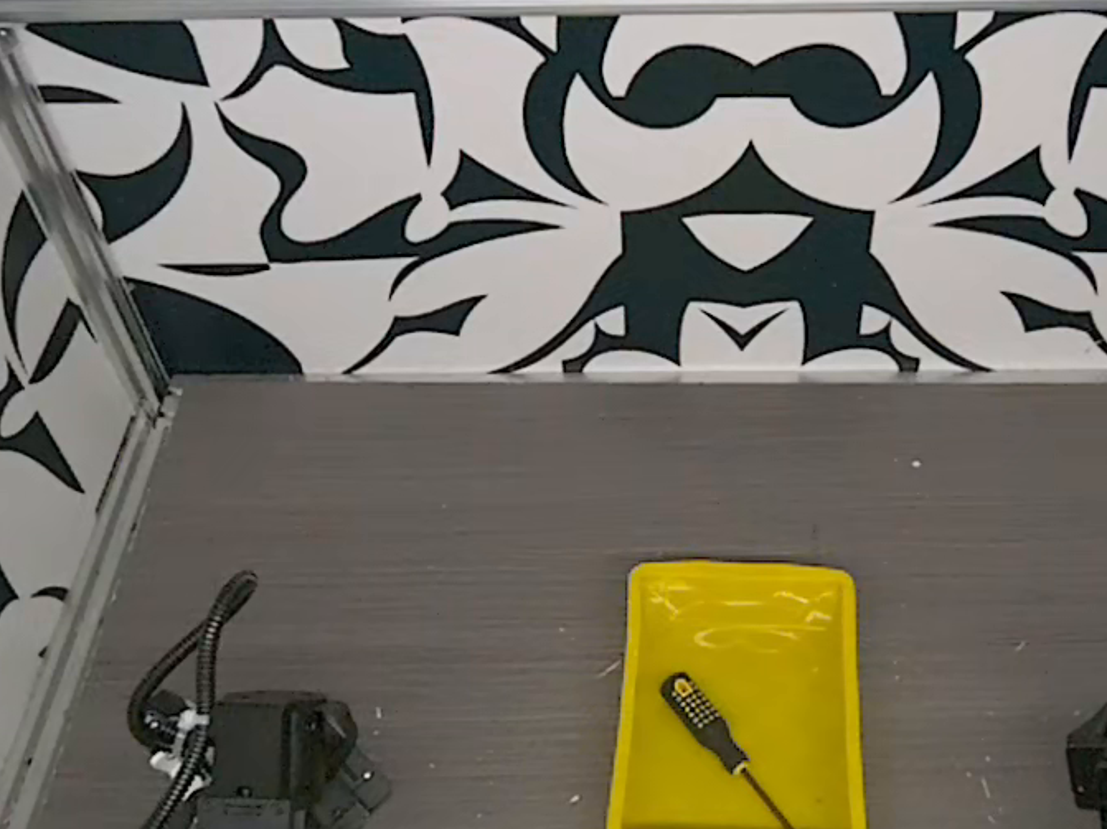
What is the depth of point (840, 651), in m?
0.959
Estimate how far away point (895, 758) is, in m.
0.979
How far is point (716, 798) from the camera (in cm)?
94.7
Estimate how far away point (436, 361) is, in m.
1.263
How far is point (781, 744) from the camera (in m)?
0.974
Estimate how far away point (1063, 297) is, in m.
1.211
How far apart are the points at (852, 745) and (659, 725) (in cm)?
16.7
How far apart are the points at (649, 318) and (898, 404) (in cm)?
26.7
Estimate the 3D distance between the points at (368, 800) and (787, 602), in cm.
39.1
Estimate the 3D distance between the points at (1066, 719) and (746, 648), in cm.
26.2
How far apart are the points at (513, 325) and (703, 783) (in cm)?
51.6
